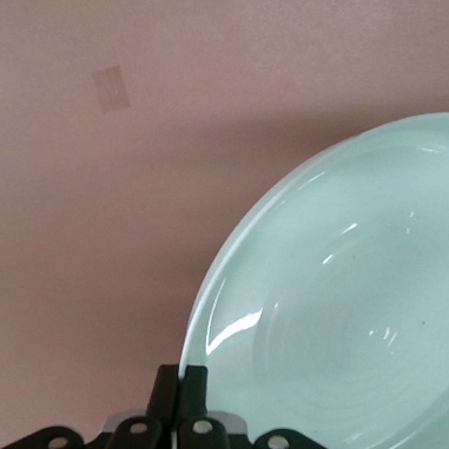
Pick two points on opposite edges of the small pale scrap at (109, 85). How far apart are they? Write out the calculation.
Real span ≈ 2.9 cm
Edges: (105, 68), (116, 109)
Apparent span = √((116 - 105)² + (109 - 68)²) = 42 px
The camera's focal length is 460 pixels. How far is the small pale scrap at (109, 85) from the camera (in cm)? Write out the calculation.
Distance from the camera = focal length × real span / apparent span = 460 × 2.9 / 42 = 31.8 cm
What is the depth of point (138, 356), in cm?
39.9
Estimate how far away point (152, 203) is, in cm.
34.9
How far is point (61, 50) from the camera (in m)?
0.327
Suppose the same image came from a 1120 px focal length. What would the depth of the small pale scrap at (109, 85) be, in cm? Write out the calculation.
Distance from the camera = focal length × real span / apparent span = 1120 × 2.9 / 42 = 77.3 cm
